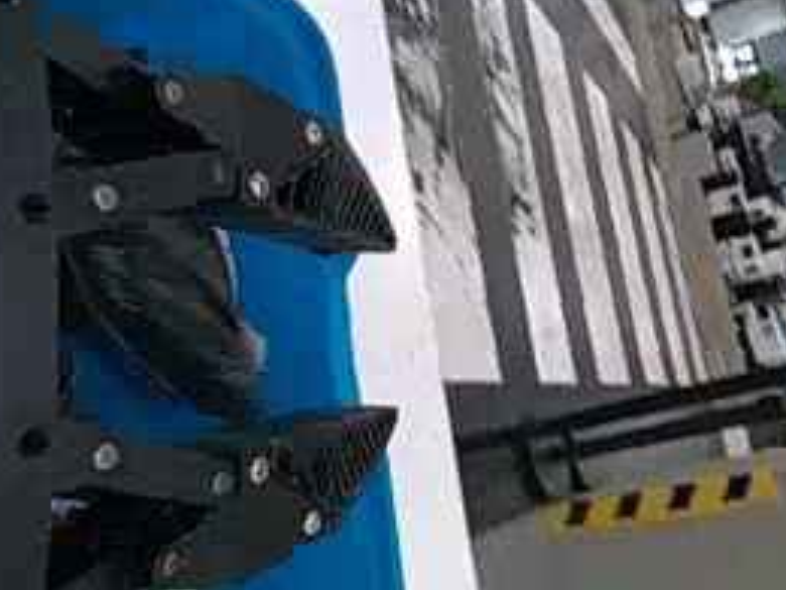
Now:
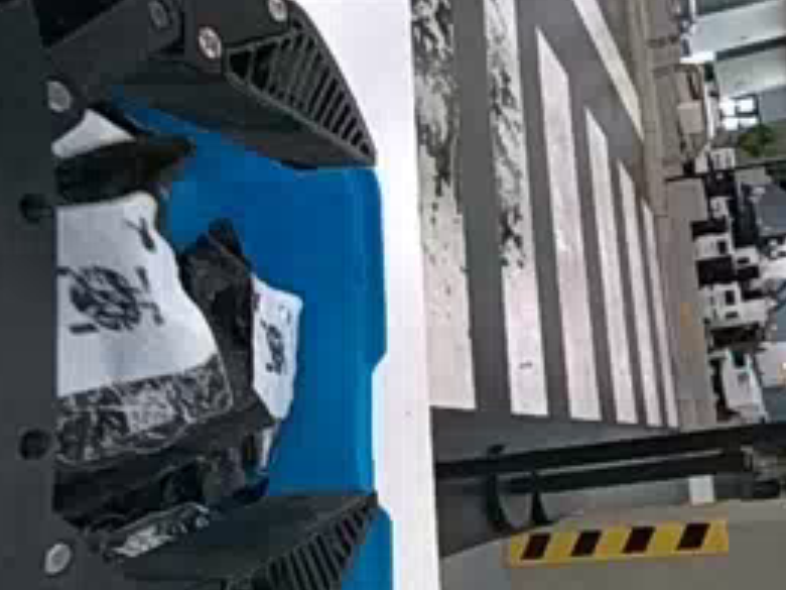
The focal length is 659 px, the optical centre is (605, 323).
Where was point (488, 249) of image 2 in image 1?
[497, 217]
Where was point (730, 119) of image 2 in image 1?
[730, 70]
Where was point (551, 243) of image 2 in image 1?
[561, 209]
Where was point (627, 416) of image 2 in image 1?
[656, 377]
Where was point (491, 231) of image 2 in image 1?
[498, 199]
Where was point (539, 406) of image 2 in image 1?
[567, 375]
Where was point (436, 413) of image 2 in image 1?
[459, 386]
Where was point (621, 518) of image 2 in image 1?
[660, 477]
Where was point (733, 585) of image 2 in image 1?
[782, 533]
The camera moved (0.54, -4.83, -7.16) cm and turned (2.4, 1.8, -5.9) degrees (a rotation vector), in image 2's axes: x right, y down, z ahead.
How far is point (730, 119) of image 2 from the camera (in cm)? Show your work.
Same point in image 1: (730, 70)
Lens distortion: small
Corrected for the turn = (730, 70) rotated by (-2.4, -1.8, 5.9) degrees = (730, 115)
Shift in y = 115 - 119 = -4 px, too small to triangulate
Depth by eye ≈ 758.1 cm
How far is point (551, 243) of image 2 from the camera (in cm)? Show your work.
Same point in image 1: (561, 209)
Lens distortion: small
Corrected for the turn = (561, 209) rotated by (-2.4, -1.8, 5.9) degrees = (551, 232)
Shift in y = 232 - 243 = -11 px
Pixels from centre = 232 - 323 = -91 px
Depth = (focal length * move down - pixels from centre * move ahead) / shift = (659 * (-4.83) - (-91) * (-7.16)) / (-11) = (-3182.97 - 651.56) / (-11) = -3834.53 / (-11) = 348.6 cm
